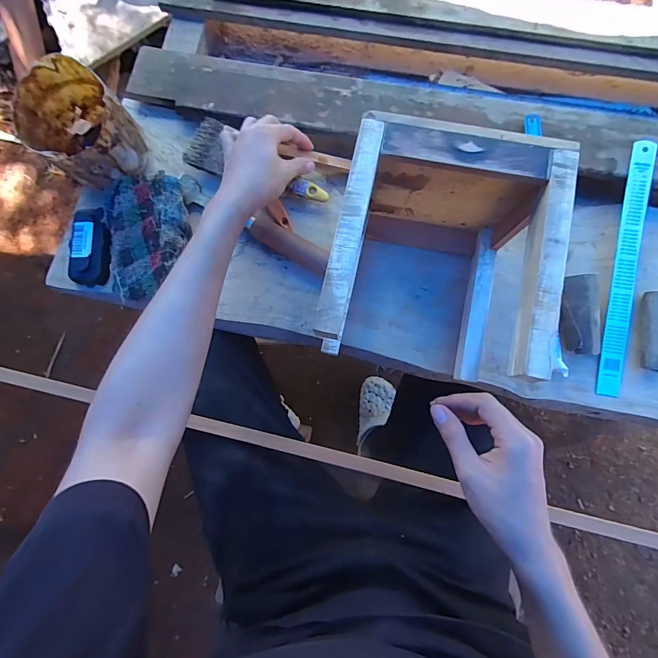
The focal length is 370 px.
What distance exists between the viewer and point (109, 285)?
0.509 metres

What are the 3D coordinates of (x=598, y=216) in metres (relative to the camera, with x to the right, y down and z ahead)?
(0.363, -0.152, 0.501)

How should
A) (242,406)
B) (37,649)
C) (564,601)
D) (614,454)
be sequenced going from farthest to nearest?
(614,454)
(242,406)
(564,601)
(37,649)

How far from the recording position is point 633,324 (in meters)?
0.479

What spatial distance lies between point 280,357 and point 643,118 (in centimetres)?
90.4

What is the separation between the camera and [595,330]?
459mm

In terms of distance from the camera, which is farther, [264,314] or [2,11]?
[2,11]

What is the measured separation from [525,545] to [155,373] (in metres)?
0.346

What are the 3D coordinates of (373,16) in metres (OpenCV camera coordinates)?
(0.063, -0.453, 0.529)

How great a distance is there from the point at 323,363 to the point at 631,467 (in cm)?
92.5

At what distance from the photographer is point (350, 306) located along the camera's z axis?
49.4cm

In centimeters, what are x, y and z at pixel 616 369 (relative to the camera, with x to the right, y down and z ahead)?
(36.3, 5.1, 47.4)

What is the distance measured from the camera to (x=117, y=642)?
0.704 ft

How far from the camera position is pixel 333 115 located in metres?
0.499

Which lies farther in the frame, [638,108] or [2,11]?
[2,11]

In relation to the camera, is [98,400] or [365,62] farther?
[365,62]

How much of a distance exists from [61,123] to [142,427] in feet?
1.486

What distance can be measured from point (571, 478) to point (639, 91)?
3.118 feet

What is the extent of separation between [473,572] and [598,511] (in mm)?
886

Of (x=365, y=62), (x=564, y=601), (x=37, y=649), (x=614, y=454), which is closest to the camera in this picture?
(x=37, y=649)

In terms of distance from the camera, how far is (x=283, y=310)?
1.661 ft

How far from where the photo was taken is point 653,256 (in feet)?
1.601

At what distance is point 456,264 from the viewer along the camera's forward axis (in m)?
0.497
